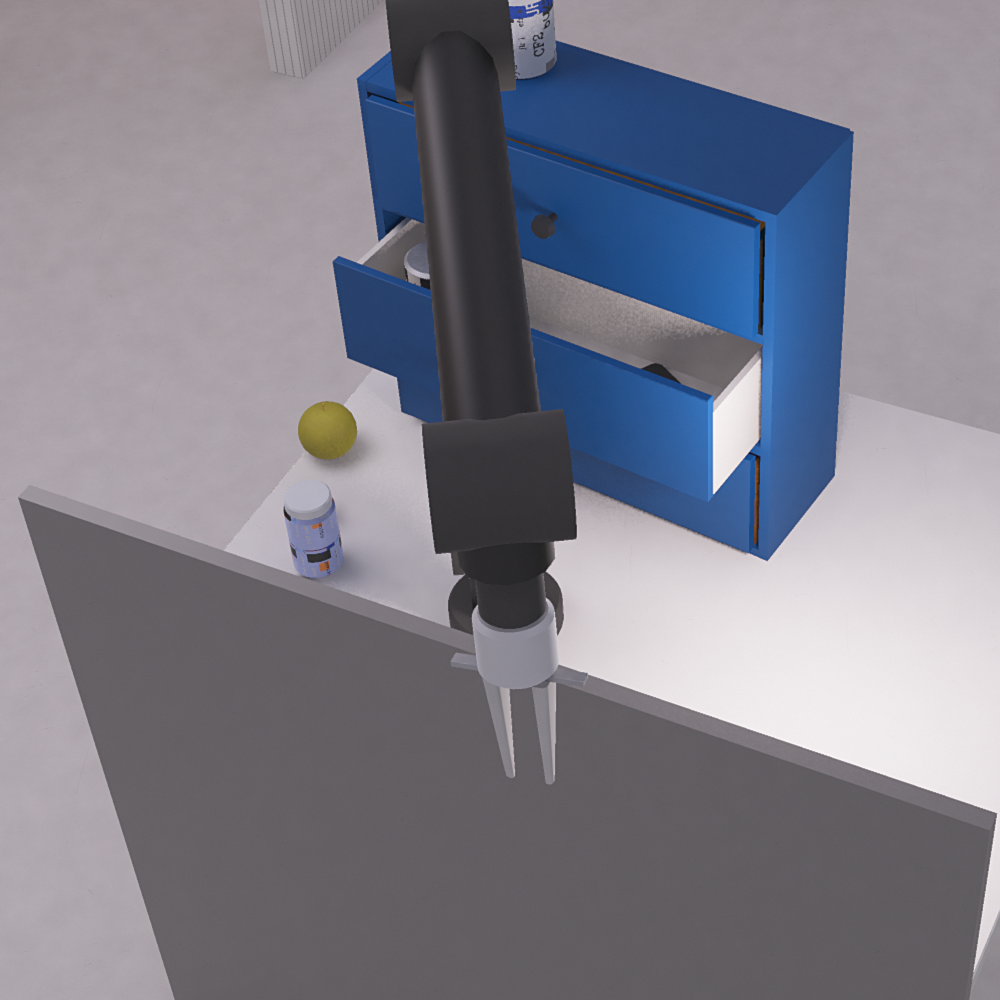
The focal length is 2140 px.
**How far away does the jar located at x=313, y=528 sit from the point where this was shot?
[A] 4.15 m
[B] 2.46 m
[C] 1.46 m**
B

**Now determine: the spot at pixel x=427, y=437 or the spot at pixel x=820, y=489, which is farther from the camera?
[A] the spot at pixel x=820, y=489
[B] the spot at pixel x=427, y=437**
A

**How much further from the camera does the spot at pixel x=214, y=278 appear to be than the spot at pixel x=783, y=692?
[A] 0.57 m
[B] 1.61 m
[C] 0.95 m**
B

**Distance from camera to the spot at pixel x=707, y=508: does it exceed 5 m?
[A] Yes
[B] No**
B

